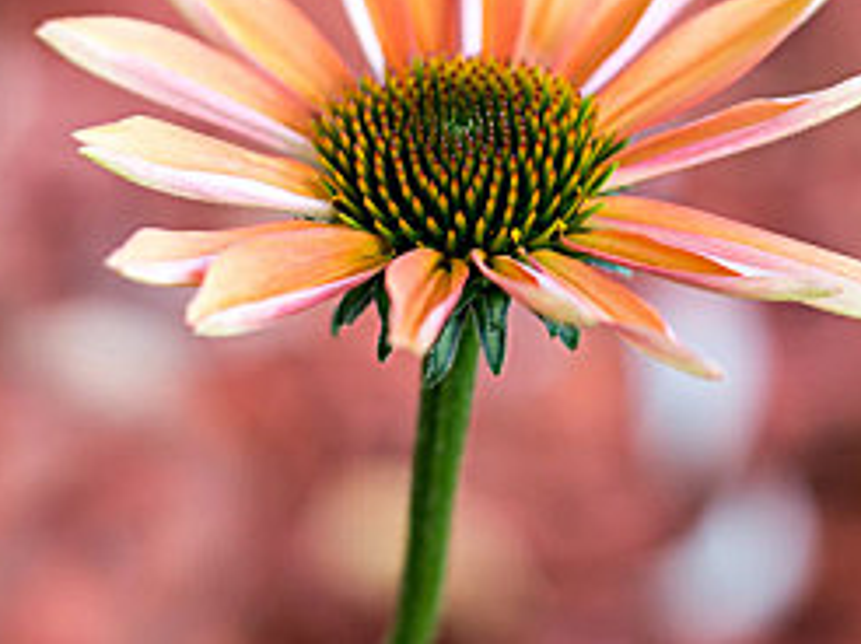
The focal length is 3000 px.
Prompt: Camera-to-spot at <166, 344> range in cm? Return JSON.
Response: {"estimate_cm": 53.5}

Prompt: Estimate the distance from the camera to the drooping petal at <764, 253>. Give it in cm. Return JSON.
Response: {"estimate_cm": 25.3}

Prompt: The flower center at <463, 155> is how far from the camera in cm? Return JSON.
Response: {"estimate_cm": 27.3}

